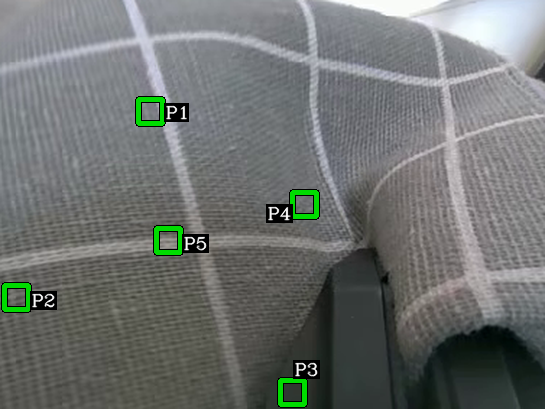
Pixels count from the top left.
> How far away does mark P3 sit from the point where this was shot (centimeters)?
Somewhere near 6.3 cm.
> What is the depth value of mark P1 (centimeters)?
Maybe 9.3 cm.
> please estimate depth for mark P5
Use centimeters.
Close to 8.3 cm.
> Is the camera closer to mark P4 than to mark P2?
no
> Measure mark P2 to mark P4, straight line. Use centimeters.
They're about 4.6 cm apart.
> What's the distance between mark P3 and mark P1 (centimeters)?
Straight line: 5.1 cm.
